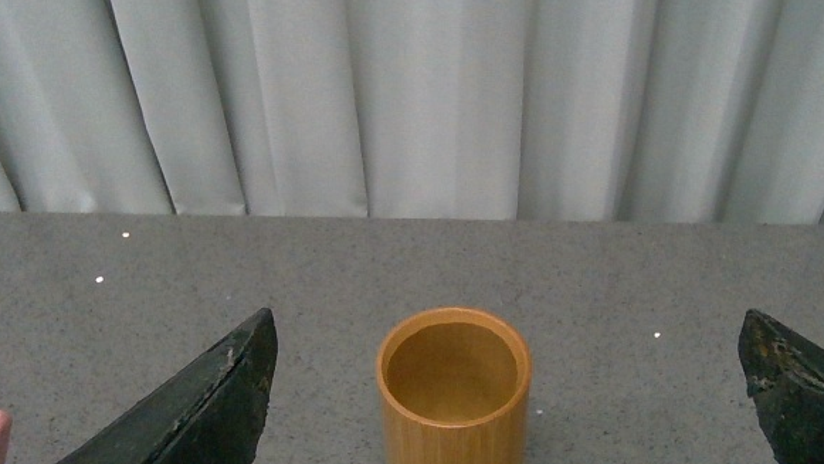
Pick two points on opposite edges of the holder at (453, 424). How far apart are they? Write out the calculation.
Physical size ≈ 7.0 cm
Edge pixels: (383, 418), (526, 418)
Apparent size = 526 − 383 = 143 px
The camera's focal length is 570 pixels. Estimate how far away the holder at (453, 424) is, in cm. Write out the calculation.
Depth = focal length × physical size ÷ apparent size = 570 × 7.0 ÷ 143 = 27.9 cm
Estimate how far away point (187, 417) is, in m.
0.072
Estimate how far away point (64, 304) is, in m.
0.519
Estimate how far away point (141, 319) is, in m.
0.502
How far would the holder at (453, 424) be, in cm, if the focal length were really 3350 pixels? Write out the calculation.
Depth = focal length × physical size ÷ apparent size = 3350 × 7.0 ÷ 143 = 164.0 cm
